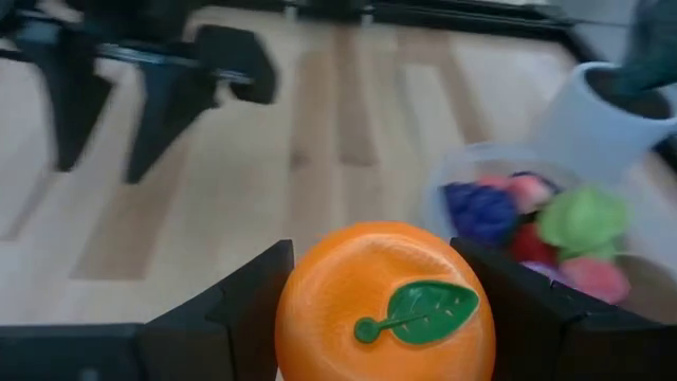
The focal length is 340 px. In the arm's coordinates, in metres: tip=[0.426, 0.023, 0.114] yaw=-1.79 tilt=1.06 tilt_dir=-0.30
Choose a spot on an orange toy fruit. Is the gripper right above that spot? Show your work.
Orange toy fruit: at (386, 307)
Where the gripper would land: (328, 357)
Offset right in the picture ≈ -0.003 m
Offset up in the picture ≈ -0.026 m, ignoring height (the point only appears above the landing spot because of the viewpoint)
Picture right, in the arm's axes = (cos(yaw), sin(yaw)) = (cos(-1.79), sin(-1.79)) = (-0.217, -0.976)
Picture up, in the arm's axes = (-sin(yaw), cos(yaw)) = (0.976, -0.217)
Move = offset right × picture right + offset up × picture up = -0.003 × (-0.217, -0.976) + (-0.026) × (0.976, -0.217) = (-0.025, 0.009) m
Goal = tip + move = (0.426, 0.023) + (-0.025, 0.009) = (0.401, 0.032) m
Length of the move = √((-0.025)² + 0.009²) = 0.027 m
Lined up (within 0.02 m)? 0.027 ≥ 0.02, so no
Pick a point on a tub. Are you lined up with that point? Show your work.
Tub: at (530, 229)
Where the gripper would land: (328, 357)
Offset right in the picture ≈ 0.135 m
Offset up in the picture ≈ 0.077 m
Picture right, in the arm's axes = (cos(yaw), sin(yaw)) = (cos(-1.79), sin(-1.79)) = (-0.217, -0.976)
Picture up, in the arm's axes = (-sin(yaw), cos(yaw)) = (0.976, -0.217)
Move = offset right × picture right + offset up × picture up = 0.135 × (-0.217, -0.976) + 0.077 × (0.976, -0.217) = (0.046, -0.148) m
Goal = tip + move = (0.426, 0.023) + (0.046, -0.148) = (0.472, -0.125) m
Length of the move = √(0.046² + (-0.148)²) = 0.155 m
Lined up (within 0.02 m)? 0.155 ≥ 0.02, so no
